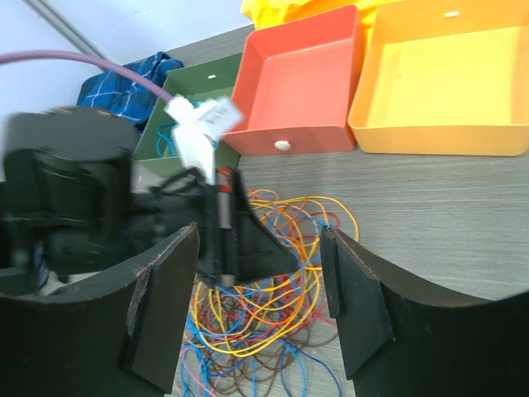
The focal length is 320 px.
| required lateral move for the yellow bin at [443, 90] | right |
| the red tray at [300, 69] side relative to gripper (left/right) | right |
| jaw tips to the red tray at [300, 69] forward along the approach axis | 41.4 cm |
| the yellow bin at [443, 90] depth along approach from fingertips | 28.5 cm |
